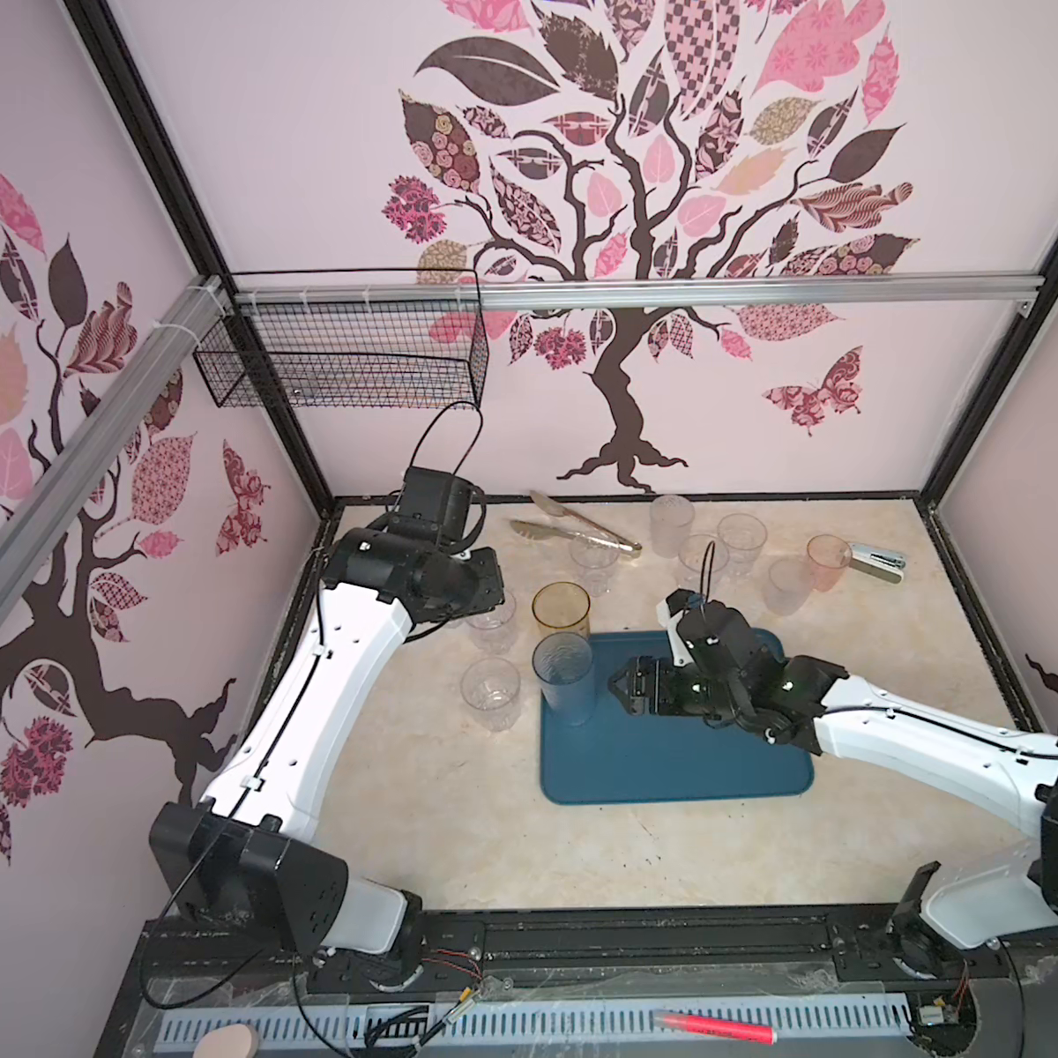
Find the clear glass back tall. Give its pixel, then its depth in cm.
(672, 517), 111.9 cm
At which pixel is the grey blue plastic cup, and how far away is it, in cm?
(562, 661), 91.0 cm
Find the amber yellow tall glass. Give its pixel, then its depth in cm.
(558, 605), 91.9 cm
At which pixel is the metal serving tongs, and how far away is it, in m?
(537, 531), 1.169 m
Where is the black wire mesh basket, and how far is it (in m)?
(418, 354), 0.811 m
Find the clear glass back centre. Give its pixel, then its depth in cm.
(596, 562), 112.0 cm
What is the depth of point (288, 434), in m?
1.10
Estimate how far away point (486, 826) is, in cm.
85.6
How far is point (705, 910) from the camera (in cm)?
79.3
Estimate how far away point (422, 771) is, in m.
0.90
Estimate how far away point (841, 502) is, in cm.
125.3
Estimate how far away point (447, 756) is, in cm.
92.0
